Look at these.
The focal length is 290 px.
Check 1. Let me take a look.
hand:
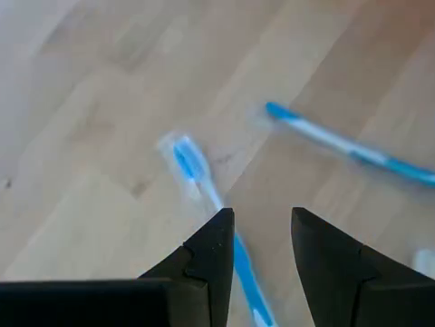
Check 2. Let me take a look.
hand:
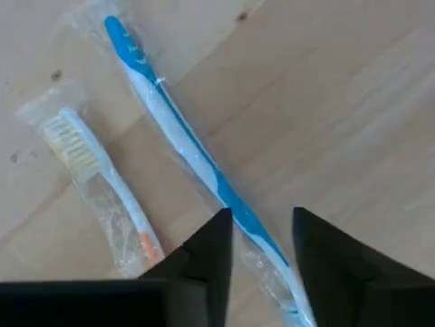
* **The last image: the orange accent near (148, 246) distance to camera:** 15.3 cm
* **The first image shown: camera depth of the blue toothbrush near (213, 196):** 19.0 cm
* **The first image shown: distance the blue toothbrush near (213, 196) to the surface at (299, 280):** 7.4 cm
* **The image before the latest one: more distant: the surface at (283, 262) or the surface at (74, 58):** the surface at (74, 58)
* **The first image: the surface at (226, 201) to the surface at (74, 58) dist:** 15.8 cm
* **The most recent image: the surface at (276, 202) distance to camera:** 14.1 cm
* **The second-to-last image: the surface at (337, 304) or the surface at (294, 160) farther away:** the surface at (294, 160)
